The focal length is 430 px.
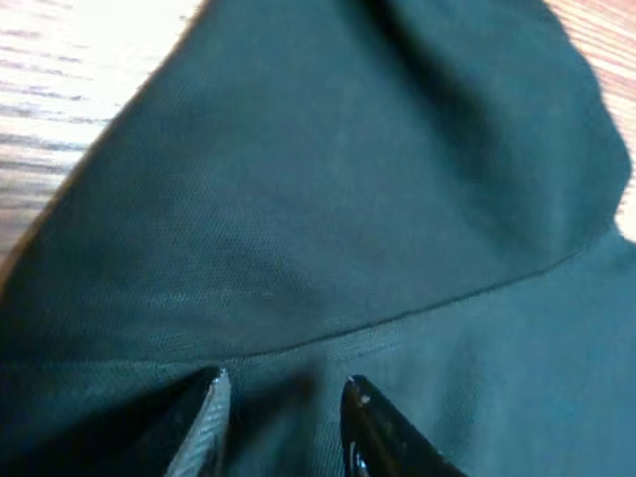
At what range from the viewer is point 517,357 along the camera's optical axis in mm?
158

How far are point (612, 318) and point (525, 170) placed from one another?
89 mm

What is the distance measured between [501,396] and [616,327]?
8.2 centimetres

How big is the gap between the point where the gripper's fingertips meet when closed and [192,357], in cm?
2.2

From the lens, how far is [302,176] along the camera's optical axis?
113 mm

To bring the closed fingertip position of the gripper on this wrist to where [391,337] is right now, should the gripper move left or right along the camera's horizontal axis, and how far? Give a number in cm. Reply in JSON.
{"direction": "right", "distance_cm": 2.9}

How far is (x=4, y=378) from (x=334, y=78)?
4.16 inches

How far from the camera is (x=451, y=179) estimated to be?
14.3 cm

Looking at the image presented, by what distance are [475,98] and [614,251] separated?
0.11 m

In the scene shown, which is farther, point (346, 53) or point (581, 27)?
point (581, 27)

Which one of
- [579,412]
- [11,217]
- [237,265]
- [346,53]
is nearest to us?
[11,217]

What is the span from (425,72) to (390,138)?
2.5cm

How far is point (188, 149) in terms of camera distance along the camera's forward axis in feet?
0.32

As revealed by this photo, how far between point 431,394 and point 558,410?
0.07 m

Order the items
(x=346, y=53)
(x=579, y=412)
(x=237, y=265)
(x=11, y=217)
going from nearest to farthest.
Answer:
(x=11, y=217) → (x=237, y=265) → (x=346, y=53) → (x=579, y=412)

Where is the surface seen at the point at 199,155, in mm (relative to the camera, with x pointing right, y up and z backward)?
(-28, 19, -98)

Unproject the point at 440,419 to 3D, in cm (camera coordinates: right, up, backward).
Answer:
(3.7, -5.5, -13.4)

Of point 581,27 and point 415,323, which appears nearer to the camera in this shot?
point 415,323

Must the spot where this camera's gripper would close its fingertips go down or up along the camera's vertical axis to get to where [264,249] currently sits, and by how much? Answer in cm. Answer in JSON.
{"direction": "up", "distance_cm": 3.1}

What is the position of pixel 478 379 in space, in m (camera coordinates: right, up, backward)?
(0.052, -0.046, -0.144)

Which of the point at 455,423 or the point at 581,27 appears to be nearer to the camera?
the point at 455,423

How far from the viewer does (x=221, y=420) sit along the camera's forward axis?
9.0 cm

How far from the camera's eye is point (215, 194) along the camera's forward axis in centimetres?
9.9

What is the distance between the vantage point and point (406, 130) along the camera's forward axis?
13.4 centimetres

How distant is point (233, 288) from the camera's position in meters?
0.10

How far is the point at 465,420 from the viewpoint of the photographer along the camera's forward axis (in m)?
0.14

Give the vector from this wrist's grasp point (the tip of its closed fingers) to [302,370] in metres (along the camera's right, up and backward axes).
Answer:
(0.004, 0.000, -0.015)
